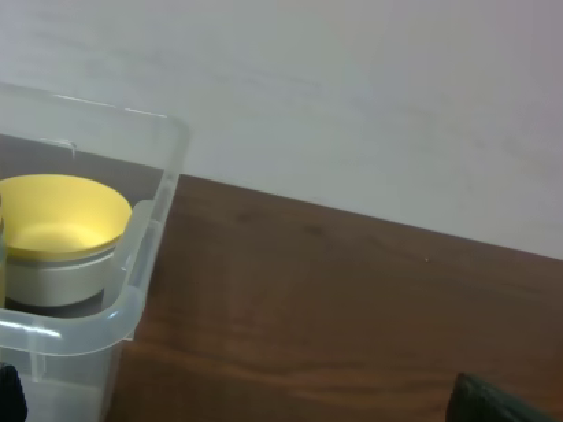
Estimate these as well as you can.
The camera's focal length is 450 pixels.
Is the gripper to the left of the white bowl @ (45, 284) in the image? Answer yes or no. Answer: No
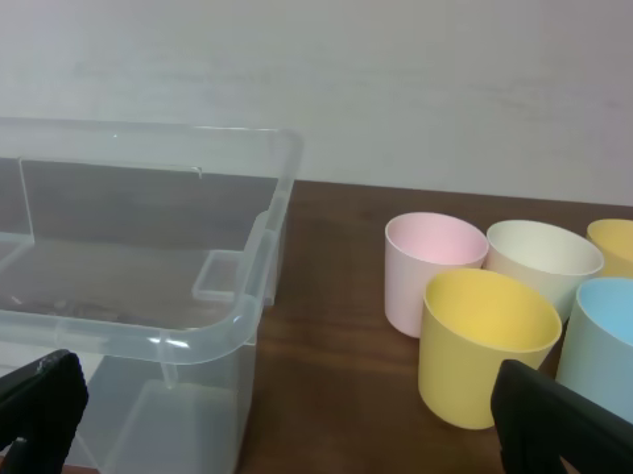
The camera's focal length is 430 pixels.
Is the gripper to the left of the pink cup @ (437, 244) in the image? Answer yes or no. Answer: Yes
